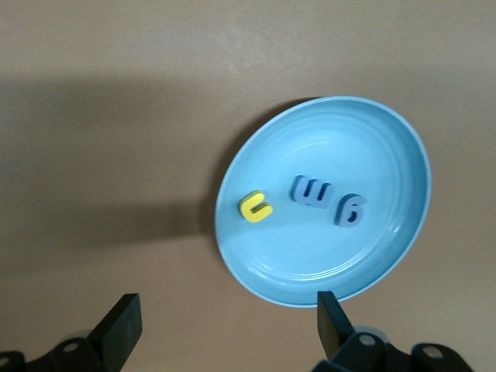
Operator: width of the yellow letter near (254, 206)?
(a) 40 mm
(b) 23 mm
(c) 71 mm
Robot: (b)
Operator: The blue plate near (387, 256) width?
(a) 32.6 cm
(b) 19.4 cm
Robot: (b)
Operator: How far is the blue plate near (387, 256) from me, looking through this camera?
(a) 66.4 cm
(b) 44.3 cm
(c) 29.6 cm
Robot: (c)
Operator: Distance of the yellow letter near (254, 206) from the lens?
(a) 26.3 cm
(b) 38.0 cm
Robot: (a)
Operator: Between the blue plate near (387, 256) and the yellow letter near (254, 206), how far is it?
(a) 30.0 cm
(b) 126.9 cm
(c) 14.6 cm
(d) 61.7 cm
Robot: (c)
